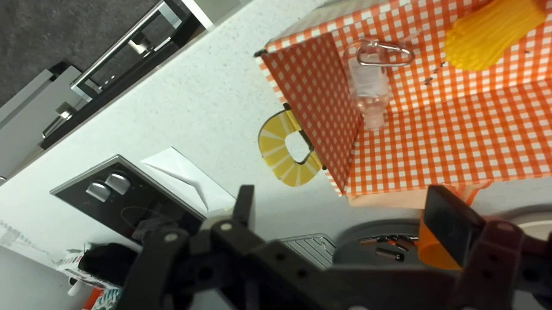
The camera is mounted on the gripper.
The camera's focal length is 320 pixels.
Input: Which sits in front relative to the camera, the spot at pixel (65, 186) or the spot at pixel (195, 80)?
Output: spot at pixel (195, 80)
Input: I need to know which is nearer the camera, the spot at pixel (468, 230) or the spot at pixel (14, 200).
Output: spot at pixel (468, 230)
Input: Not the pixel distance, the real one: how far is the spot at pixel (468, 230) from the spot at pixel (160, 218) in m?
Output: 0.655
